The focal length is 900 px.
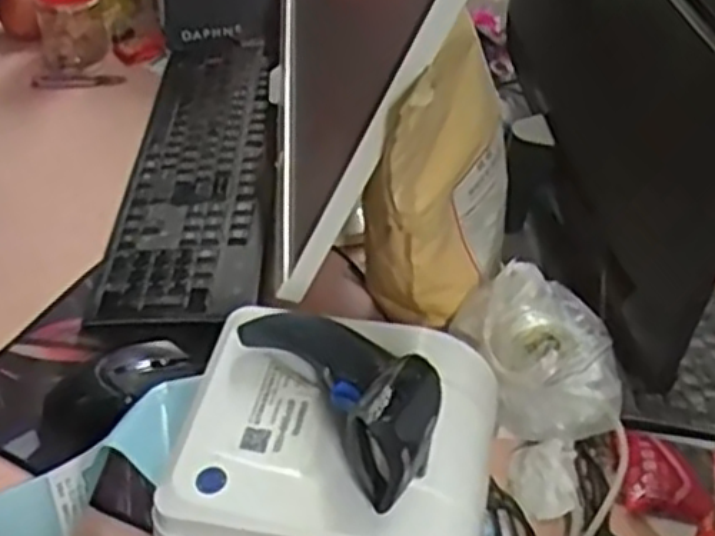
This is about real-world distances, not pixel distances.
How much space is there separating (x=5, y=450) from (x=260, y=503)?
10.10 inches

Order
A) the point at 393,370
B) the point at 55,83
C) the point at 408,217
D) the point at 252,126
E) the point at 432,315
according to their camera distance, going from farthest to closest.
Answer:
the point at 55,83
the point at 252,126
the point at 432,315
the point at 408,217
the point at 393,370

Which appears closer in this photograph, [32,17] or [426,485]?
[426,485]

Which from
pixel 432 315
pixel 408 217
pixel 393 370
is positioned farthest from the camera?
pixel 432 315

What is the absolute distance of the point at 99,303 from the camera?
76.2cm

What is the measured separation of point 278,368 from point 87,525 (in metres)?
0.18

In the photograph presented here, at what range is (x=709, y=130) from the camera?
0.55m

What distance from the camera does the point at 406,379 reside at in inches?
19.22

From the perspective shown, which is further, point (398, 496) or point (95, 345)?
point (95, 345)

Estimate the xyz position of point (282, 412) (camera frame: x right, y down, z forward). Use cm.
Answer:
(-4.7, 9.1, 56.5)

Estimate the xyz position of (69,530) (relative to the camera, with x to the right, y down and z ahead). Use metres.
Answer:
(-0.200, 0.182, 0.623)

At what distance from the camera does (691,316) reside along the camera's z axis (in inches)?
24.17

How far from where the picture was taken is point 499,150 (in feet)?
2.28

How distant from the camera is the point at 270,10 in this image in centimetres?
111.8

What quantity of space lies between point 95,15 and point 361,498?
0.78 m

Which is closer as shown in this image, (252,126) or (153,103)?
(252,126)

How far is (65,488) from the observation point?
2.119 feet

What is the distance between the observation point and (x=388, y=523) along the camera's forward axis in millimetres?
508

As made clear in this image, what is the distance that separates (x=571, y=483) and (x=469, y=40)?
0.33 meters

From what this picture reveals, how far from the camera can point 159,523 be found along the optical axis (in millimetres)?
529

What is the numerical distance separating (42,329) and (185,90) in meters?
0.41

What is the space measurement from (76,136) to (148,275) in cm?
19.6

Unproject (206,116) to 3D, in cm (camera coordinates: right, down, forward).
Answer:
(-16.2, -16.3, 95.9)
